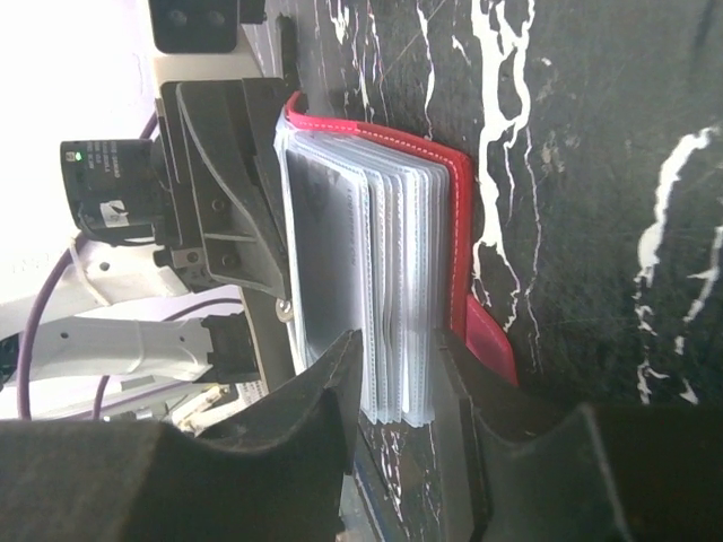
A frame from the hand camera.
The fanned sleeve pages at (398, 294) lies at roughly 14.4 centimeters from the camera.
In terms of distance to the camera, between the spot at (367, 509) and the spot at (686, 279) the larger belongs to the spot at (367, 509).
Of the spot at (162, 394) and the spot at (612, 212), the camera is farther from the spot at (162, 394).
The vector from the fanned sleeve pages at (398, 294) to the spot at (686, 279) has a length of 8.3 centimeters.
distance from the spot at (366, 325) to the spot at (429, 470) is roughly 12.3 centimeters
